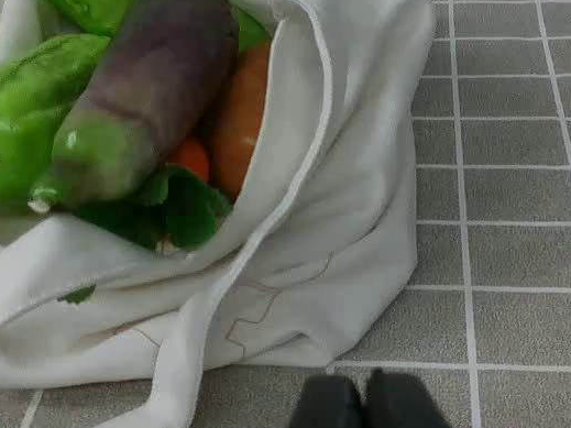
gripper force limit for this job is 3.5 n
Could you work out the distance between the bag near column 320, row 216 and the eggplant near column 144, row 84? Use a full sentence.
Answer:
The 3D distance between the bag near column 320, row 216 and the eggplant near column 144, row 84 comes to 7.9 centimetres.
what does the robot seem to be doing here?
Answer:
it looks like it's packing or unpacking vegetables from a cloth bag.
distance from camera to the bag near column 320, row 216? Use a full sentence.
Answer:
The bag near column 320, row 216 is at a depth of 35.8 centimetres.
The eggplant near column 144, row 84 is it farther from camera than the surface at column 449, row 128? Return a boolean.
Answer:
false
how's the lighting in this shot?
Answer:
a bit dim and soft
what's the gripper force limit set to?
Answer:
3.5 n
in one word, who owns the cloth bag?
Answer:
unknown
